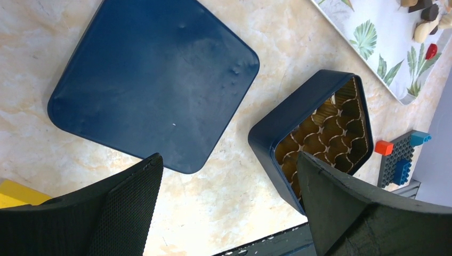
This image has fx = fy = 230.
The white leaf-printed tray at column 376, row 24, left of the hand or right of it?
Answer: right
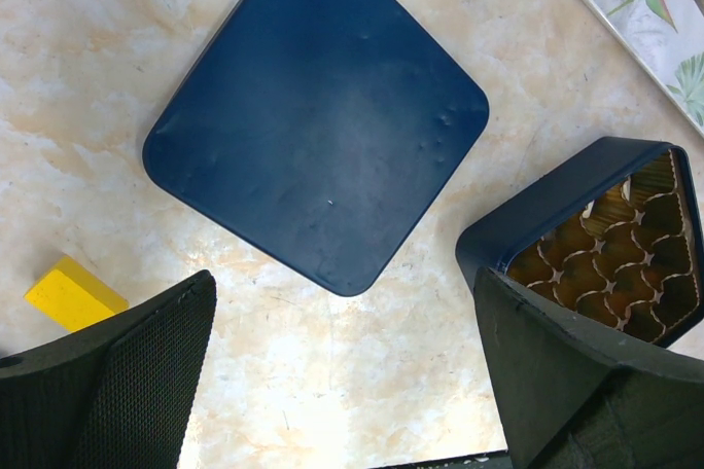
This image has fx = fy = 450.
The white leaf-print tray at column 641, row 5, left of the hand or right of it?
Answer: right
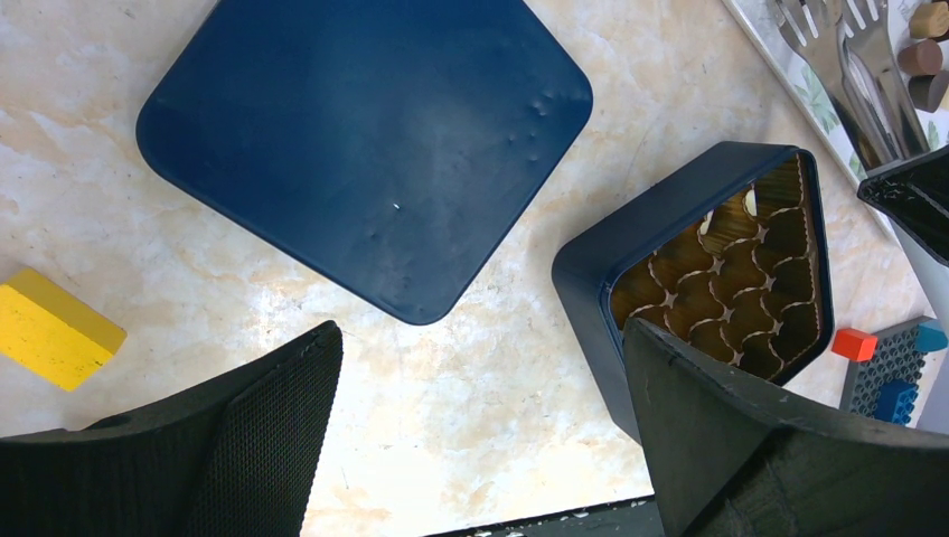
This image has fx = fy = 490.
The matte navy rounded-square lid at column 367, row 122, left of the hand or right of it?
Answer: left
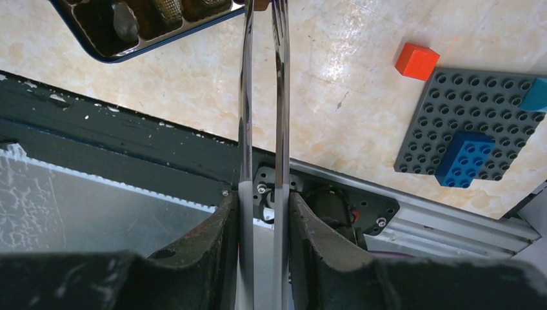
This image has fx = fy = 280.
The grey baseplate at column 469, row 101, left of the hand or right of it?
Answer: right
